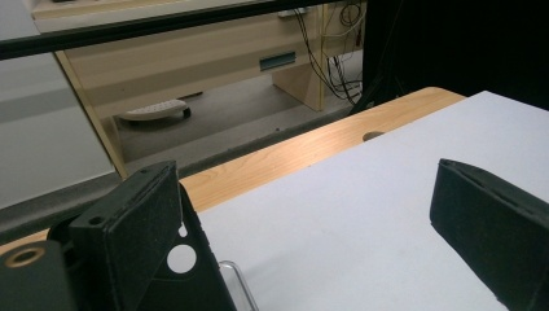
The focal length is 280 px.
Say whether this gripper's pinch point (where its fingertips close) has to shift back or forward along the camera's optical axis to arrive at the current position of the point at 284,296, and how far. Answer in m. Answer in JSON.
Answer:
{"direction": "forward", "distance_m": 0.128}

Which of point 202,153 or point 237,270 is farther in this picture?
point 202,153

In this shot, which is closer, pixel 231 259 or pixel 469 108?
pixel 231 259

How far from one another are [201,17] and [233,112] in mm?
976

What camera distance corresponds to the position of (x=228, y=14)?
920mm

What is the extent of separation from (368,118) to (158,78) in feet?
3.39

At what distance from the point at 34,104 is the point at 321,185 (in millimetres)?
1183

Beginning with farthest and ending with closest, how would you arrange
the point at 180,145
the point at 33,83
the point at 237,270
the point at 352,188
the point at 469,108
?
the point at 180,145 → the point at 33,83 → the point at 469,108 → the point at 352,188 → the point at 237,270

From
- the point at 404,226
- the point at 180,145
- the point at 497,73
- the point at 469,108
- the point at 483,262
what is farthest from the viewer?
the point at 180,145

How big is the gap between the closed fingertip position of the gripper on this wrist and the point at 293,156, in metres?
0.32

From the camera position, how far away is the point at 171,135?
5.485 feet

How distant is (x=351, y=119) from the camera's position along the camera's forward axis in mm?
508

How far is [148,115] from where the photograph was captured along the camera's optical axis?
1678 millimetres

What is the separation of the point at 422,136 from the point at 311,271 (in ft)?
0.91

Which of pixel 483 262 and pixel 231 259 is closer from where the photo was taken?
pixel 483 262

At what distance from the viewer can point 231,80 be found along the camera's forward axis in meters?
1.42

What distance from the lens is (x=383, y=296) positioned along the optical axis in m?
0.24

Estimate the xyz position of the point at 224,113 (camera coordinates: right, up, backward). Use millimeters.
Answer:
(-332, 274, -1844)

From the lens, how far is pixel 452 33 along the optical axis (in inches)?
50.69

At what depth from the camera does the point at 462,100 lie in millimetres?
539

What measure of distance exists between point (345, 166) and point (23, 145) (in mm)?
1274

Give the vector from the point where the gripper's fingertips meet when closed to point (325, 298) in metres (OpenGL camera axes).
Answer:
(0.033, -0.114, -0.124)

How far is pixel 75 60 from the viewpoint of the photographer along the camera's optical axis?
1.05m

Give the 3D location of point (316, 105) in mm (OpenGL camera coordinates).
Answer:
(262, 316, -1792)

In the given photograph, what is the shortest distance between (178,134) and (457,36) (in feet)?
5.02

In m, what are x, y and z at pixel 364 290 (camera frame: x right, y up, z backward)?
(0.077, -0.117, -0.240)

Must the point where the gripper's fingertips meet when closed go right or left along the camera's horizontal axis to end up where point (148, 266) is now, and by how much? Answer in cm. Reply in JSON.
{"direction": "left", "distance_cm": 4.3}
